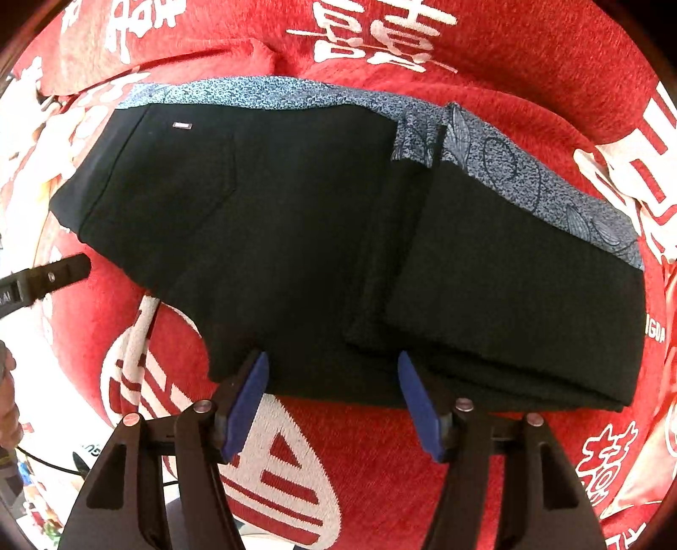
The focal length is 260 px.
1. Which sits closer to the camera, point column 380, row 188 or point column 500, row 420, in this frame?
It looks like point column 500, row 420 is nearer.
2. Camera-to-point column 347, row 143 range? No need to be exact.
It's about 14 centimetres away.
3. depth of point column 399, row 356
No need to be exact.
Roughly 12 centimetres.
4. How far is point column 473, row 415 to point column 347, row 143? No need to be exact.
The distance is about 15 centimetres.
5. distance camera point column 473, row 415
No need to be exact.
That's 6 centimetres.
